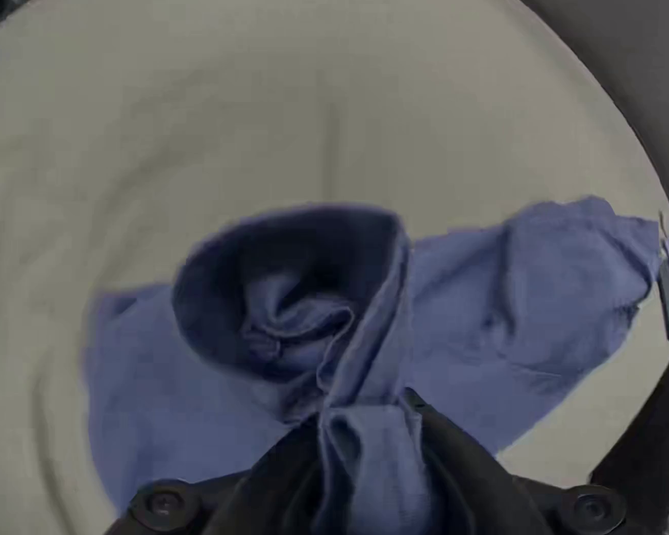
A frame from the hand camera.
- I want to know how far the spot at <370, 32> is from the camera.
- 11.0 inches
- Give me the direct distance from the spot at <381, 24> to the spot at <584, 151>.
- 13.5 inches
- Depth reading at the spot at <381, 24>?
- 11.4 inches
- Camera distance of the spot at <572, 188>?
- 10.2 inches
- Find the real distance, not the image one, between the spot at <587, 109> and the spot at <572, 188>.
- 12.1 inches
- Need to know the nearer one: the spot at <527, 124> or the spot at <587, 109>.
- The spot at <527, 124>
